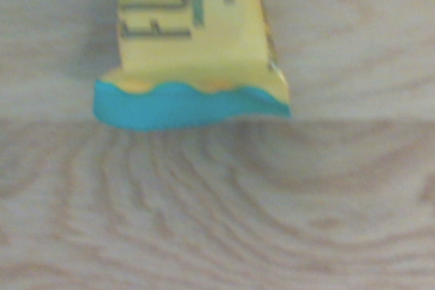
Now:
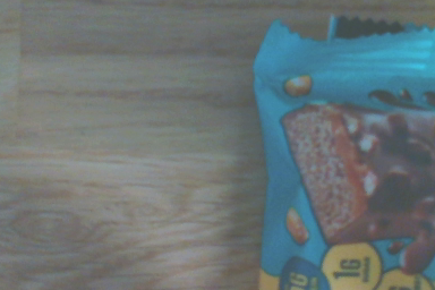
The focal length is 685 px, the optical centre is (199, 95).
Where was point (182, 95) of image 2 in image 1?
out of view
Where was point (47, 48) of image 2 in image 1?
out of view
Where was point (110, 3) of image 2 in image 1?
out of view
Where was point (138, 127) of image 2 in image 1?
out of view
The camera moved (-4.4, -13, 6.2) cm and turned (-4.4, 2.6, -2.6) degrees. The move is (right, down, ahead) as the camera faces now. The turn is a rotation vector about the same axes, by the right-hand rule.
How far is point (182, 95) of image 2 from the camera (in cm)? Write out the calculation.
Same point in image 1: out of view, so can't triangulate
Estimated depth ≈ 14.9 cm
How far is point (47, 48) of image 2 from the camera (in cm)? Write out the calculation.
Same point in image 1: out of view, so can't triangulate
Estimated depth ≈ 14.7 cm
